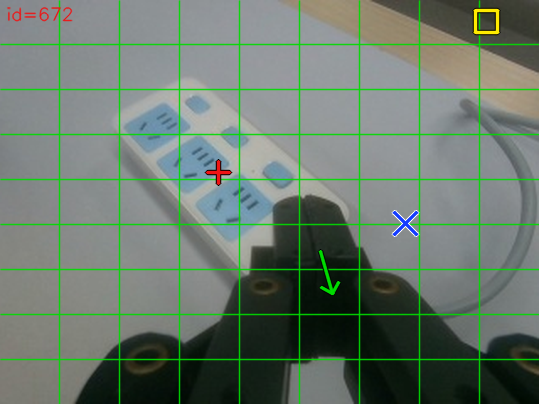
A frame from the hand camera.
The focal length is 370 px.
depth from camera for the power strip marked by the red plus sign 22.4 cm.
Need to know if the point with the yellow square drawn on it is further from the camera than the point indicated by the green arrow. Yes.
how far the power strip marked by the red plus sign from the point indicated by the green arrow 15.4 cm.
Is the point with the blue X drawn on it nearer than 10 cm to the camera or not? No.
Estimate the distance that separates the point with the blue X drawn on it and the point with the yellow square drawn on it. 155.0 cm.
